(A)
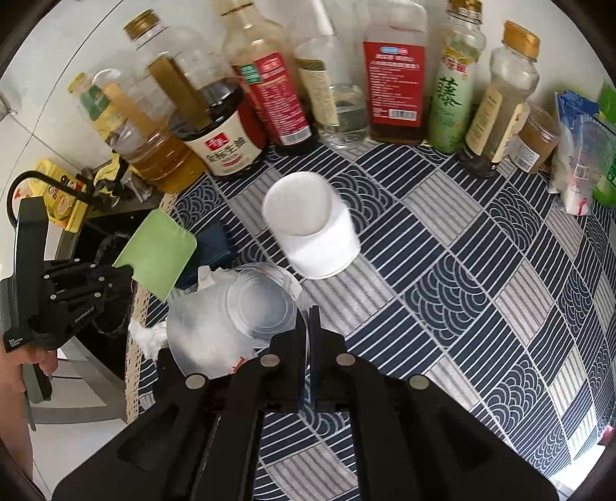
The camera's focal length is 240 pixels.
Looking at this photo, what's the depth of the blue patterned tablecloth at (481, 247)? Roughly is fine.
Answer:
20 cm
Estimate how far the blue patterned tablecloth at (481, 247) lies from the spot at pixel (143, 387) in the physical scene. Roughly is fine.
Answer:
47 cm
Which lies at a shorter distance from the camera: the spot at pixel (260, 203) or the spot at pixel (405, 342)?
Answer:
The spot at pixel (405, 342)
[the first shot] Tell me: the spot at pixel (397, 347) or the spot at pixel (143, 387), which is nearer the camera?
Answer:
The spot at pixel (397, 347)
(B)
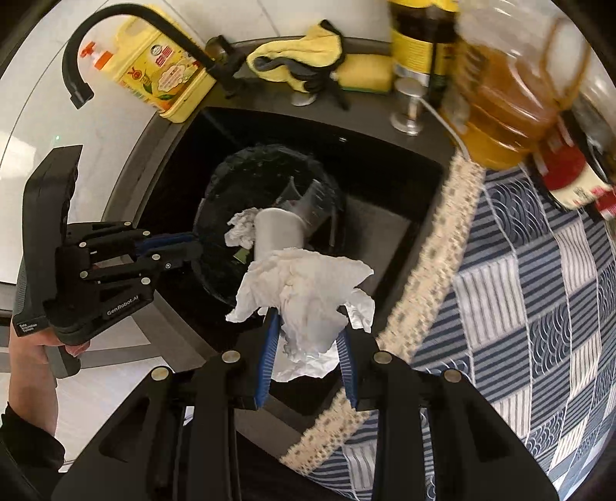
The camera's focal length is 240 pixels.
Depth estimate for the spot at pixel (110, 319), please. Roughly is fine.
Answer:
11 cm
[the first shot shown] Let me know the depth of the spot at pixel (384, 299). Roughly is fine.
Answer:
21 cm
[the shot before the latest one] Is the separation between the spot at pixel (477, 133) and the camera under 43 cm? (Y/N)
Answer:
Y
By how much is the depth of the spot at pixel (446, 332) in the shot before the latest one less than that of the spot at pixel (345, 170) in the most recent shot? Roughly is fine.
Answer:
15 cm
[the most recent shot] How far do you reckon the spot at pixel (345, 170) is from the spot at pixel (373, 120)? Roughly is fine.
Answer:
11 cm
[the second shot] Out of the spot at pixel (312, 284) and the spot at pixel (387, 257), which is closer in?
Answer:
The spot at pixel (312, 284)
